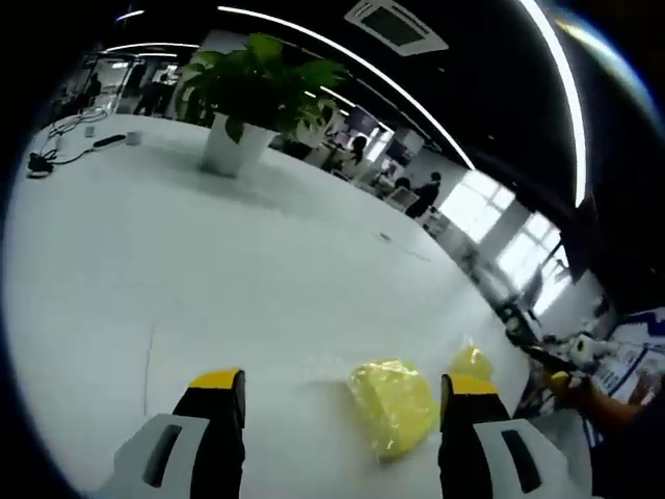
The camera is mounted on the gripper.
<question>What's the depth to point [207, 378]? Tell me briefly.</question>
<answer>Roughly 78 mm from the viewpoint.</answer>
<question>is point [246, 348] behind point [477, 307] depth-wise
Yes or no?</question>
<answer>No</answer>
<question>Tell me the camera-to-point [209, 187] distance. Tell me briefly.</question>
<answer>It's about 306 mm away.</answer>
